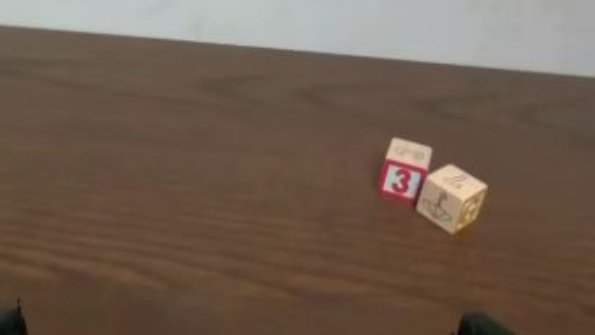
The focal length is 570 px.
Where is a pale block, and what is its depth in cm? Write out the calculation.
Location: (455, 193)
Opposite edges: (424, 183), (478, 214)
Size in the image = √((478 − 424)² + (214 − 183)²) = 62 px
Physical size ≈ 4.1 cm
Depth = focal length × physical size / size in the image = 570 × 4.1 / 62 = 37.7 cm
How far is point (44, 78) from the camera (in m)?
0.524
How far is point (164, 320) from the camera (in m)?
0.303
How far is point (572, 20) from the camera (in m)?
0.580
